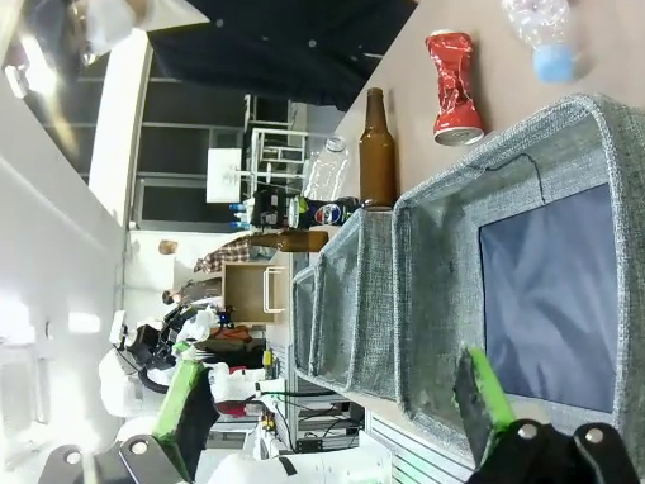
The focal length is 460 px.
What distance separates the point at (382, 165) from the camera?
26.6 inches.
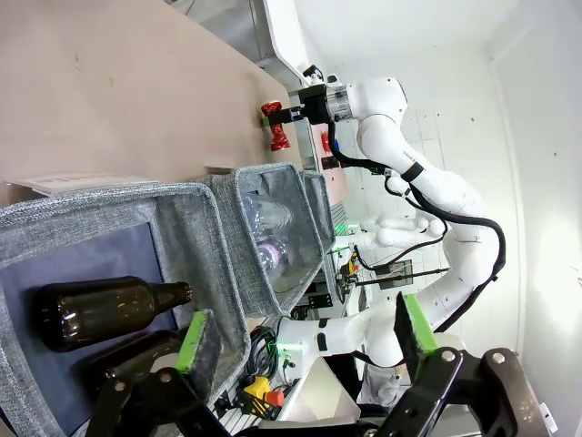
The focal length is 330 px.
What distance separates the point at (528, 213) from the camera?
117.2 inches.
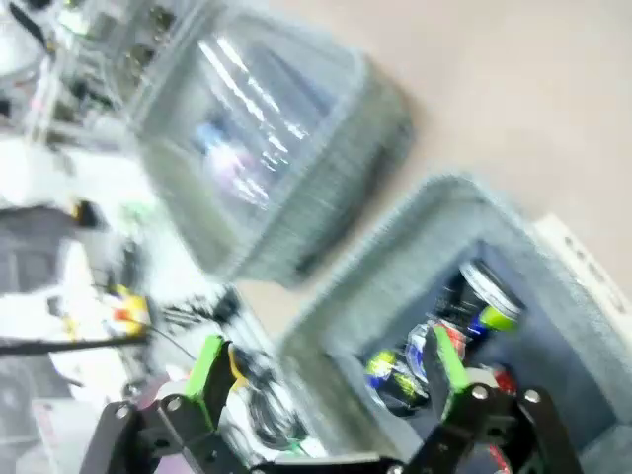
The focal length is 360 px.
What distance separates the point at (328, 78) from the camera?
13.5 inches.
